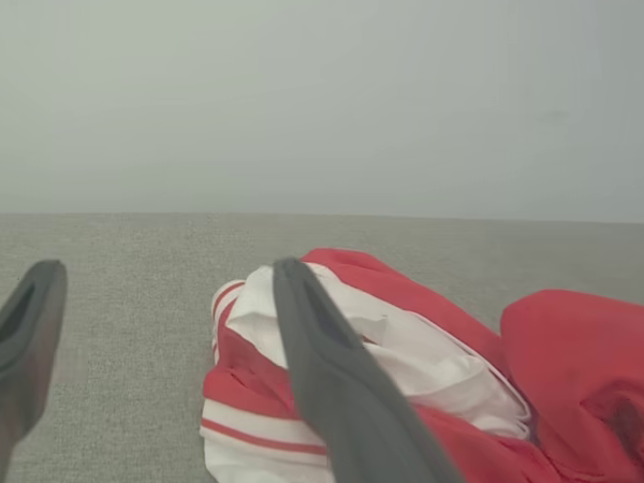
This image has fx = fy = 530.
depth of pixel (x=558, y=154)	30 inches
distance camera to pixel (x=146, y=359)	11 inches
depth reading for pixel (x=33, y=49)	19 inches
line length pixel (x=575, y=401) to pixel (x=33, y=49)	21 inches
